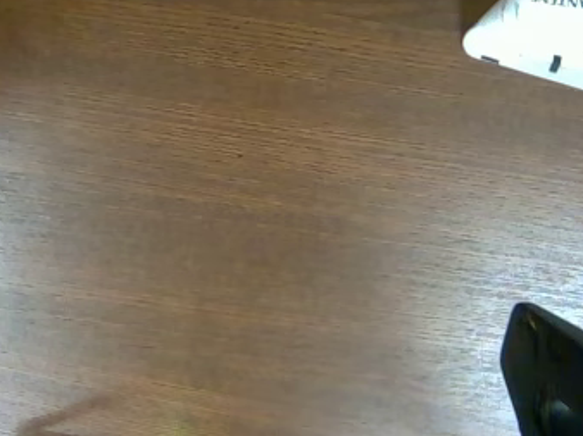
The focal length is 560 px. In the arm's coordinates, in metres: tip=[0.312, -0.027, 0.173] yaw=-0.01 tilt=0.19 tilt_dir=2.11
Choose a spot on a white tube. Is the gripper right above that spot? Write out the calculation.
White tube: at (571, 28)
Where the gripper would land: (267, 100)
Offset right in the image ≈ 0.113 m
Offset up in the image ≈ 0.042 m
Image right, in the arm's axes = (cos(yaw), sin(yaw)) = (cos(-0.01), sin(-0.01)) = (1.000, -0.010)
Image up, in the arm's axes = (-sin(yaw), cos(yaw)) = (0.010, 1.000)
Move = offset right × image right + offset up × image up = 0.113 × (1.000, -0.010) + 0.042 × (0.010, 1.000) = (0.113, 0.041) m
Goal = tip + move = (0.312, -0.027) + (0.113, 0.041) = (0.425, 0.014) m
Distance to move = √(0.113² + 0.041²) = 0.120 m
Lined up (within 0.02 m)? 0.120 ≥ 0.02, so no
